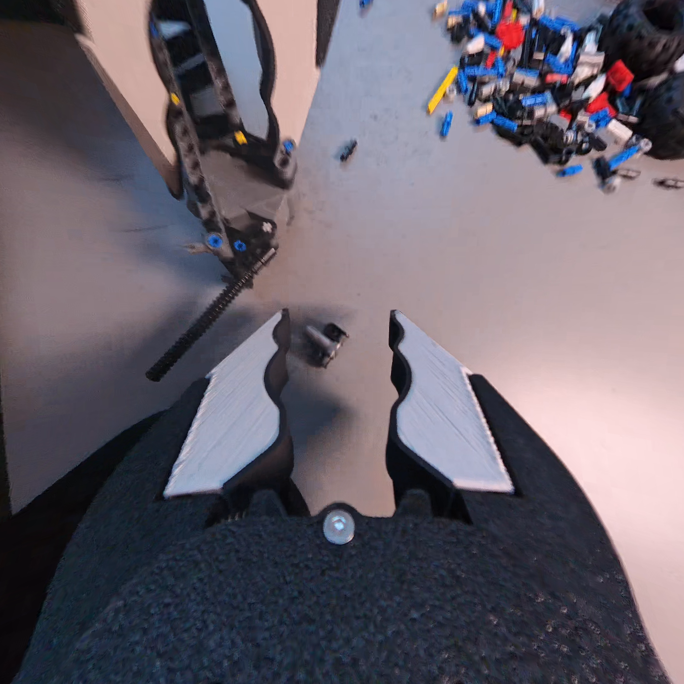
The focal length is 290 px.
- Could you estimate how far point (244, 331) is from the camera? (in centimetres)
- 17.3 cm
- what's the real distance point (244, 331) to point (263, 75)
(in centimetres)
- 12.5 cm
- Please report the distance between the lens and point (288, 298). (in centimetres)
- 17.7 cm
